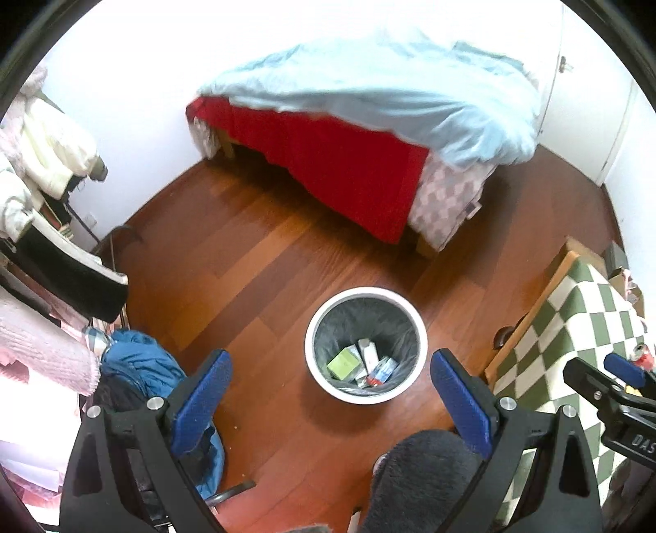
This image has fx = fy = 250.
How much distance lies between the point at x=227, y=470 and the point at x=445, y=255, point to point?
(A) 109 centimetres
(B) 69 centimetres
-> A
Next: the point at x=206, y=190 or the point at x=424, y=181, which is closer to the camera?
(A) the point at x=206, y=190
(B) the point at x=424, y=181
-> B
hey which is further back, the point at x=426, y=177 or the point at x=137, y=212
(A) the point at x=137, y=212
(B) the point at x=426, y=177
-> A
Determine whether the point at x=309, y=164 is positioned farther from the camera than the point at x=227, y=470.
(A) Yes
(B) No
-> A
